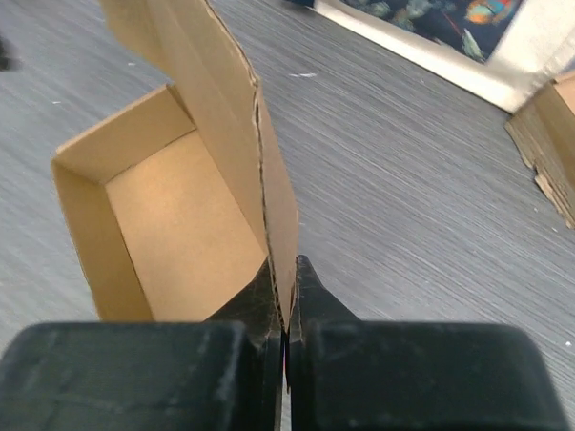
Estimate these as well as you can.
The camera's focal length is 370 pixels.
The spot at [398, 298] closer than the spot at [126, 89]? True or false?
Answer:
True
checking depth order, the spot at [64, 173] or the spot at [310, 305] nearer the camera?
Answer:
spot at [310, 305]
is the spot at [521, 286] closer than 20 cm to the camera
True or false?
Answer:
False
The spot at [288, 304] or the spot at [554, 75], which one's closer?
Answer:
spot at [288, 304]
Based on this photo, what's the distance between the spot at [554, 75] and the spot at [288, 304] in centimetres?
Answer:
33.3
